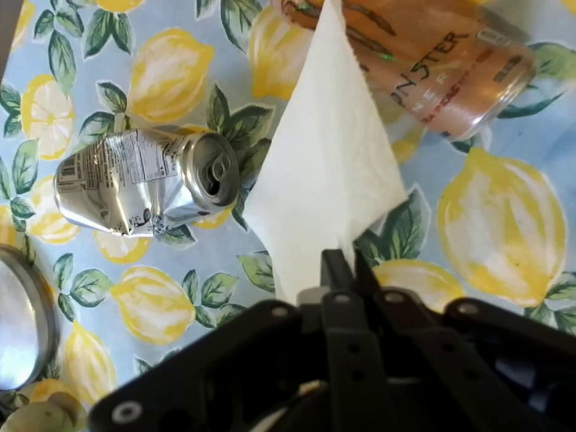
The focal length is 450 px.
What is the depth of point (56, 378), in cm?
47.6
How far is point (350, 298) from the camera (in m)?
0.127
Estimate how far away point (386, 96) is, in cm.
28.8
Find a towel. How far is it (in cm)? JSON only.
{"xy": [326, 160], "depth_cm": 17.6}
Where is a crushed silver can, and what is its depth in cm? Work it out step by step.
Location: (138, 182)
Edges: (53, 183), (239, 183)
Size in pixels = 239 − 53 = 186 px
Actual size ≈ 15.1 cm
Depth = focal length × actual size / size in pixels = 450 × 15.1 / 186 = 36.5 cm
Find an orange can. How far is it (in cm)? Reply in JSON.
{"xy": [434, 74], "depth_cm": 22.7}
